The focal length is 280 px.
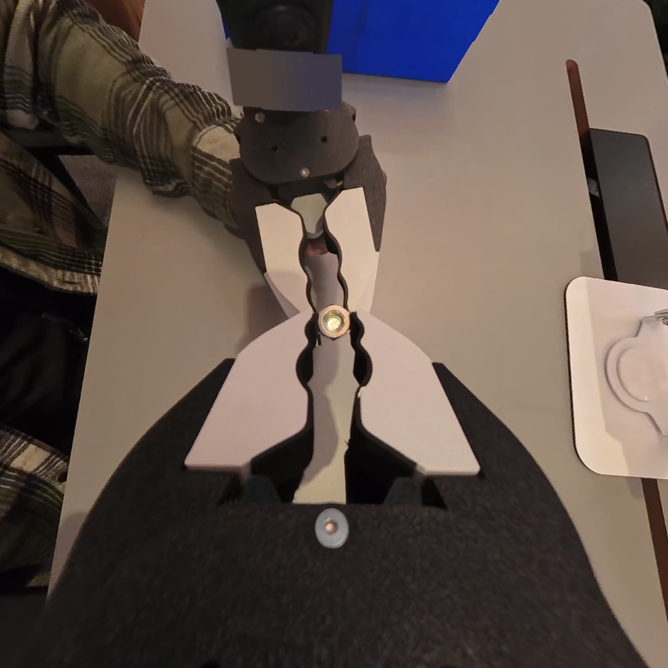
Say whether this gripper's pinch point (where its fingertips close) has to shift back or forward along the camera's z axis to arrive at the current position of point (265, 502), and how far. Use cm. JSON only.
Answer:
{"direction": "back", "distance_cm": 8.8}

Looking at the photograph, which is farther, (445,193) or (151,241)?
(445,193)

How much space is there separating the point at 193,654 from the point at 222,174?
281 millimetres

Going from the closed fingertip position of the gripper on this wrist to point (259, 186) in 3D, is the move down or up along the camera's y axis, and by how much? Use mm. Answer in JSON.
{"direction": "up", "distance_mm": 81}

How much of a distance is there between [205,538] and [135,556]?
12mm

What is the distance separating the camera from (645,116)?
0.42 m

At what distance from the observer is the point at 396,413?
0.08m

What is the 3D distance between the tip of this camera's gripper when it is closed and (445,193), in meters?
0.30

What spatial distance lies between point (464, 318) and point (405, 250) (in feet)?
0.34

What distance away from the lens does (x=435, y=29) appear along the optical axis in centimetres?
31.2

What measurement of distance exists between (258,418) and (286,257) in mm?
120

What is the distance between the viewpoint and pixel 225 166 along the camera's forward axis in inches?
9.33

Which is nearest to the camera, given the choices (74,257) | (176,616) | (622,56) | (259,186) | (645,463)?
(176,616)

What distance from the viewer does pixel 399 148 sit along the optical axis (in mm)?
353

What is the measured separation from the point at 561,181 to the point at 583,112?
0.13 m

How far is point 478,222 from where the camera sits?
1.141 ft

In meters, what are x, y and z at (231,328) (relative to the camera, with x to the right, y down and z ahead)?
(-0.105, -0.005, 0.288)

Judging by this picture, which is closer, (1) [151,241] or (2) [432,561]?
(2) [432,561]

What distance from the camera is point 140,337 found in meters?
0.28

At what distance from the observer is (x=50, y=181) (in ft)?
1.02

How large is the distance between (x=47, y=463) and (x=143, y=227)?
0.862ft

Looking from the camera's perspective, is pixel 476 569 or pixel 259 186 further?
pixel 259 186

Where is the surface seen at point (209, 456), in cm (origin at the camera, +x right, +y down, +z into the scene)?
(-2.9, 2.8, 6.4)

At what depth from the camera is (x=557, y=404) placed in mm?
317

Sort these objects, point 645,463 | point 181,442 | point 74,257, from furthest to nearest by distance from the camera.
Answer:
point 645,463, point 74,257, point 181,442

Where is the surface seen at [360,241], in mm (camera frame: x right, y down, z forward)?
(17, -57, 172)

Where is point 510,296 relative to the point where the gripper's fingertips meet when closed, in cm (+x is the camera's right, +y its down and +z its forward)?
(21.1, -3.5, 19.1)
